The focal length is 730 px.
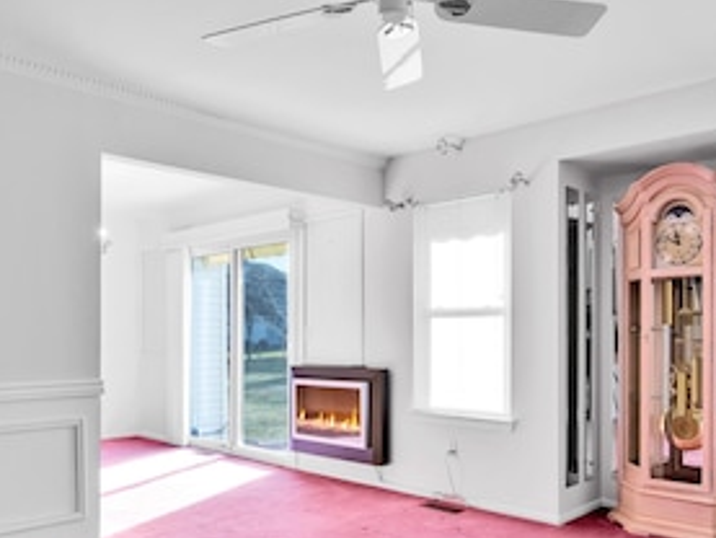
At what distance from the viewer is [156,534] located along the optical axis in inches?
166

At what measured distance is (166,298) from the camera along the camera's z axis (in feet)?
26.2

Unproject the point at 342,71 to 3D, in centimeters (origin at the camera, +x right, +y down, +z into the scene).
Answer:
(-8, -98, 381)

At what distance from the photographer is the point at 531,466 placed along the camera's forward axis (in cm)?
463

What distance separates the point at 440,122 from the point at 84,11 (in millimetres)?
2359

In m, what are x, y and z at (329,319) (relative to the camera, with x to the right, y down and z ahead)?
(-0.25, 0.44, 6.14)

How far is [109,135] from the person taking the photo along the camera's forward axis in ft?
13.0

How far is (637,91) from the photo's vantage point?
422 centimetres

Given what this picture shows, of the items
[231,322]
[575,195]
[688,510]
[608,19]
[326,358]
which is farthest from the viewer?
[231,322]

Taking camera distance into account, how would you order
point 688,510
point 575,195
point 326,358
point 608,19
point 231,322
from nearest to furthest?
point 608,19 → point 688,510 → point 575,195 → point 326,358 → point 231,322

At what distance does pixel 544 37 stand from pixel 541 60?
295 mm

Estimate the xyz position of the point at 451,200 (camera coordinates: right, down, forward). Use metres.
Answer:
(0.64, -0.46, 5.19)

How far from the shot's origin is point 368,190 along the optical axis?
562cm

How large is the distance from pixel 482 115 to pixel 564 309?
1.32m

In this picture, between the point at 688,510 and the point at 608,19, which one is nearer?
the point at 608,19

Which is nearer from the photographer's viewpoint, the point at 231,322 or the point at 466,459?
the point at 466,459

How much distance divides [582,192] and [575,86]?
0.98 meters

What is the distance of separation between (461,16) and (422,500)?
11.8ft

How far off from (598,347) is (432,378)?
1142 millimetres

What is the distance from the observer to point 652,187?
14.6 feet

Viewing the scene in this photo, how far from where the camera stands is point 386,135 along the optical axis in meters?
5.07

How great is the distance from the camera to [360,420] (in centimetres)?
557
